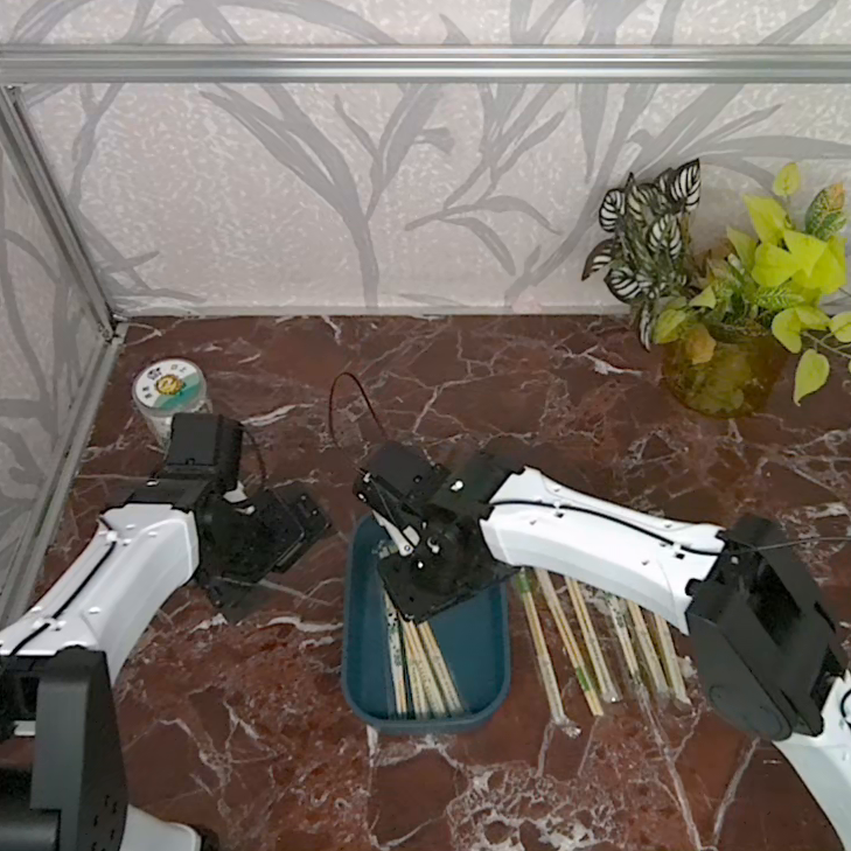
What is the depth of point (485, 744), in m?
0.856
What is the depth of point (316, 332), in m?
1.215
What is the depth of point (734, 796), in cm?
82.5
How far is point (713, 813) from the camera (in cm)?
81.4
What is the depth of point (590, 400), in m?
1.137
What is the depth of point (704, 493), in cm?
104.3
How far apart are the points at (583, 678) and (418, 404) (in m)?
0.410
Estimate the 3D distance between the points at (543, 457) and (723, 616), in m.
0.559
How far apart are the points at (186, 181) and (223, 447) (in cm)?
49.5
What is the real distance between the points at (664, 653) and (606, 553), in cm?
37.0
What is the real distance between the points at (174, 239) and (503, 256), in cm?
45.1
